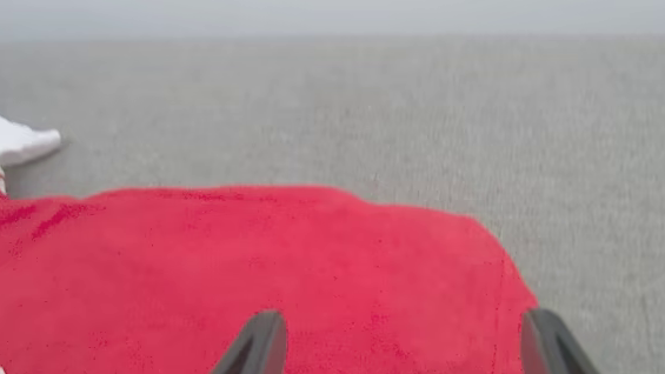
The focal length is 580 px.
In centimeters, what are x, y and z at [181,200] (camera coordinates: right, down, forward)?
(-7.7, 0.7, 31.2)

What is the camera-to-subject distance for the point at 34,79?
453 mm

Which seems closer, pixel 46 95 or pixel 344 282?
pixel 344 282

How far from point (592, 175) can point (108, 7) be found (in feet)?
1.752

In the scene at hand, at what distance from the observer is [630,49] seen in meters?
0.365

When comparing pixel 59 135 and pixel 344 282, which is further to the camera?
pixel 59 135

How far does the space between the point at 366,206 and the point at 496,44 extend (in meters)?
0.179

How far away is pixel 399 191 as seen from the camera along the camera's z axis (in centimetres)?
29.9

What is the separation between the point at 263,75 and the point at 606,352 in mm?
278

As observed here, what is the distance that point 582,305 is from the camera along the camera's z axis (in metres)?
0.235

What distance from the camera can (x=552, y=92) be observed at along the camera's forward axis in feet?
1.122

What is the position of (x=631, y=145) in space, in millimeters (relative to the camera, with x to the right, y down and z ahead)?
(160, -23, 298)

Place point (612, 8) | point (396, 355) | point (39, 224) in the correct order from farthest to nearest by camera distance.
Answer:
point (612, 8) → point (39, 224) → point (396, 355)

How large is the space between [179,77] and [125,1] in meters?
0.262

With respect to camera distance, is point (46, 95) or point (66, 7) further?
point (66, 7)

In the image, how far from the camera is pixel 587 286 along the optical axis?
9.47 inches

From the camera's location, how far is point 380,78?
0.380m

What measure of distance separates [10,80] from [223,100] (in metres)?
0.184

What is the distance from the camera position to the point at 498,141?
12.41 inches

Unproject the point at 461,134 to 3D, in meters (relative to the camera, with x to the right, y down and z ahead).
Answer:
(0.074, -0.030, 0.325)

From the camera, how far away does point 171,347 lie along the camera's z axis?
0.257 meters

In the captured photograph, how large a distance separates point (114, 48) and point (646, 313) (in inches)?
16.34

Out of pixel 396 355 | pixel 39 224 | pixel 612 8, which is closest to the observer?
pixel 396 355
